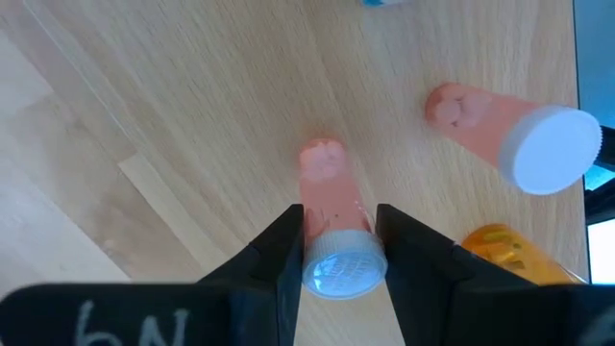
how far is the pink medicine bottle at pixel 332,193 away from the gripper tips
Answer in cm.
1.1 cm
